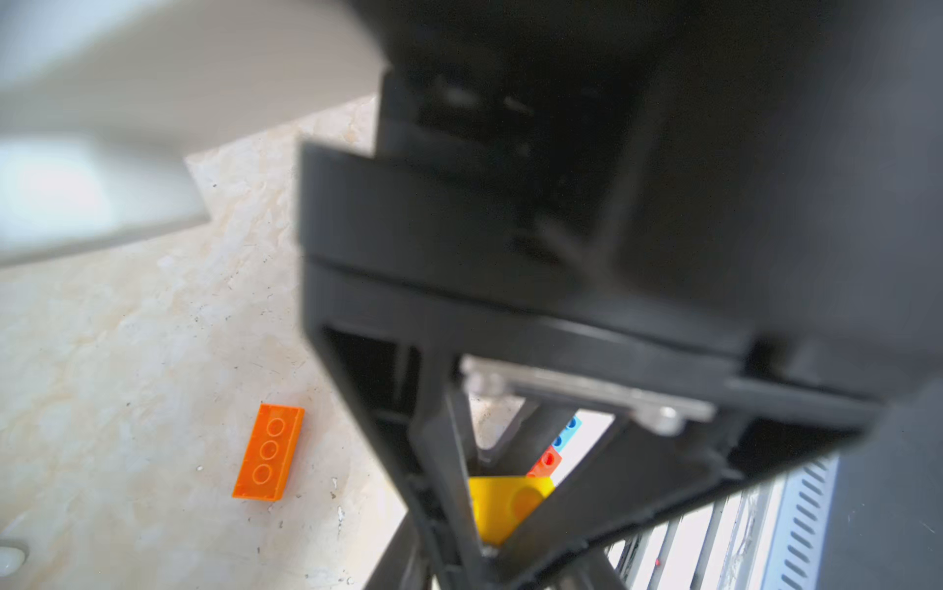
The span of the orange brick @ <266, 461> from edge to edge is 34 mm.
